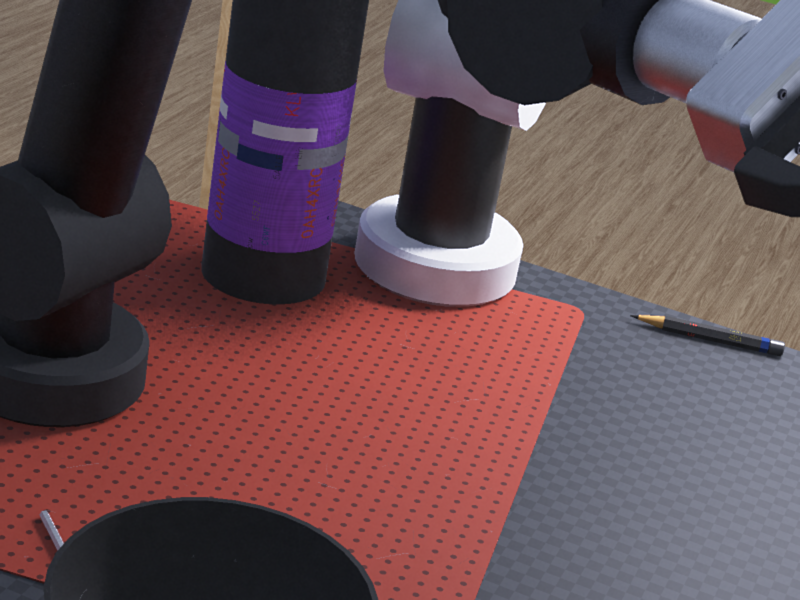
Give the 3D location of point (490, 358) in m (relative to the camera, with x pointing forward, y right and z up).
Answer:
(1.165, 0.061, -0.039)

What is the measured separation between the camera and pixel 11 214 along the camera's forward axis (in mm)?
957

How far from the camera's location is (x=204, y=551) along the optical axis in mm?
868

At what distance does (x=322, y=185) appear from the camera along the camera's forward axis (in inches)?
45.47

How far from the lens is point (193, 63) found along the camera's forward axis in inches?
165.67

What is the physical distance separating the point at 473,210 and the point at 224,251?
177 mm

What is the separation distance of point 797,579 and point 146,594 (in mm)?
380

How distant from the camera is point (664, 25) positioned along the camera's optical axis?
80.8cm

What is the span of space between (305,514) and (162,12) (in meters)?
0.29

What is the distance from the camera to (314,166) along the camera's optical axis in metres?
1.14

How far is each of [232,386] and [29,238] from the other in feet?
0.60

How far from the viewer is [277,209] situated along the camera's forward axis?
114.9 cm

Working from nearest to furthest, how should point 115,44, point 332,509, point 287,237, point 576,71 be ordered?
point 576,71
point 115,44
point 332,509
point 287,237

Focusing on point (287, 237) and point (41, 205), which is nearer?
point (41, 205)

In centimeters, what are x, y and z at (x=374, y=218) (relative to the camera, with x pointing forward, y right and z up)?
(124.8, -1.8, 5.9)

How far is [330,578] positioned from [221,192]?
38.6 cm

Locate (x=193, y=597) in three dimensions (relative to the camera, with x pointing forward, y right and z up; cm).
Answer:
(86.4, -10.3, -14.8)

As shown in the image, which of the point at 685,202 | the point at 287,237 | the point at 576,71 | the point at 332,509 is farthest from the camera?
the point at 685,202

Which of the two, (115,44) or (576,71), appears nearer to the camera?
(576,71)

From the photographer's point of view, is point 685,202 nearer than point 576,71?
No

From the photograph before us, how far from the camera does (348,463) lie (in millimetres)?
1024

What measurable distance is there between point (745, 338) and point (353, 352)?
0.29m

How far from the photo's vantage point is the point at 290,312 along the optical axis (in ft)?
3.86
